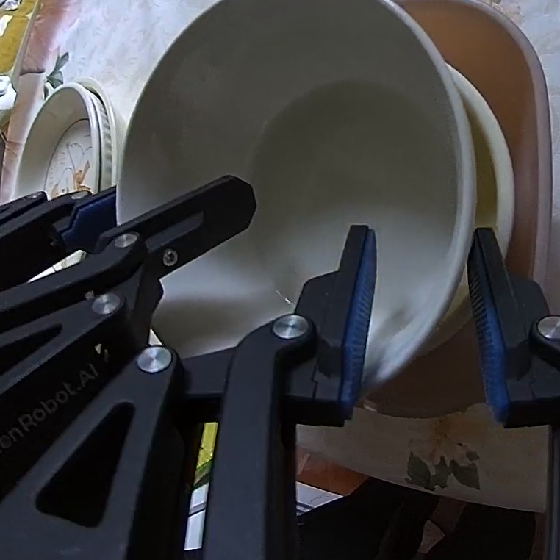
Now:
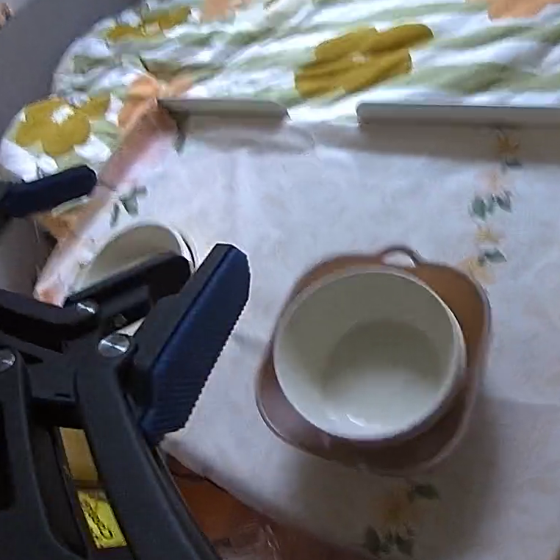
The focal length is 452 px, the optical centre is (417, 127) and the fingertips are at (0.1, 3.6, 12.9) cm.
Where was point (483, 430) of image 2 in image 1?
[556, 281]
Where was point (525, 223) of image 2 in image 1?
out of view
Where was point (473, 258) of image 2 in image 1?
out of view
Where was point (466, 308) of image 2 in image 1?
[490, 64]
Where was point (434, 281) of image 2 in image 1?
[419, 16]
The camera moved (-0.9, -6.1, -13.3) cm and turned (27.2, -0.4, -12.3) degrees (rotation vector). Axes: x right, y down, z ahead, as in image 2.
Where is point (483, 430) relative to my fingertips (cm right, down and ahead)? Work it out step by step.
Match in image 1: (556, 281)
Lens distortion: too large to triangulate
Depth ≈ 25.7 cm
Right of the camera ≈ 4.5 cm
Down from the camera ≈ 20.9 cm
Offset = (right, down, depth) - fingertips = (4.5, 20.9, 25.7) - (0.1, 3.6, 12.9) = (4.4, 17.3, 12.8) cm
Is that point where the fingertips would close? no
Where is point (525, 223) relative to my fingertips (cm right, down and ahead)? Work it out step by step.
Match in image 1: out of view, so can't triangulate
Depth ≈ 37.5 cm
Right of the camera ≈ 9.3 cm
Down from the camera ≈ 8.3 cm
Offset = (right, down, depth) - fingertips = (9.3, 8.3, 37.5) - (0.1, 3.6, 12.9) = (9.2, 4.7, 24.6) cm
Is that point where the fingertips would close? no
